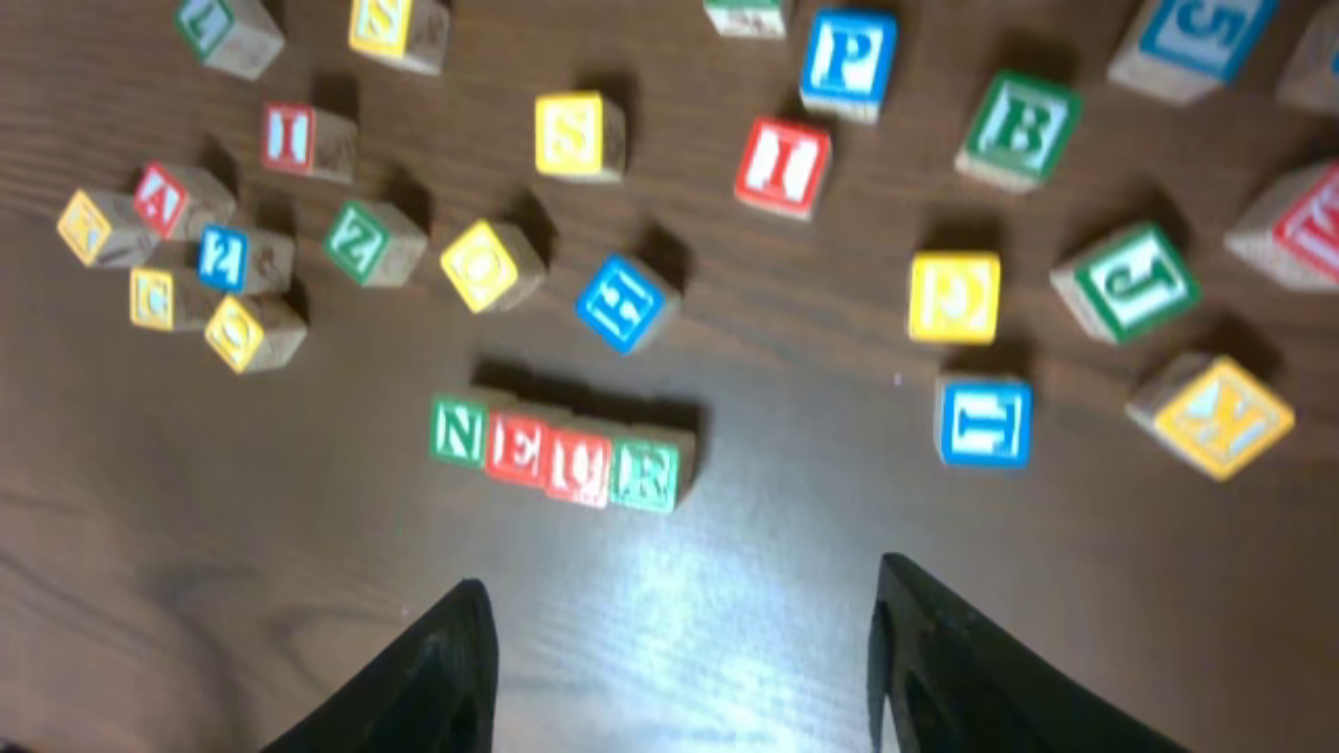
(1) Measure how far the yellow block at (955, 275) and the green-faced cube at (1030, 113) are from each other. (Unit: centimetres) Round it. Digits only.
Solution: 6
(2) How wide is the yellow block at (955, 275), for grasping purposes, in centimetres? Round it. Digits only.
Solution: 3
(3) How wide should I open the fingers to get around the blue-framed block at (984, 406), in centimetres? Round it. Digits only.
Solution: 3
(4) Give me the range from the camera to the yellow block at (955, 275). (Unit: centimetres) Round it. Digits only.
Solution: 25
(5) I'd like the distance from the camera to the green-faced cube at (1030, 113). (Unit: centimetres) Round it. Digits only.
Solution: 23
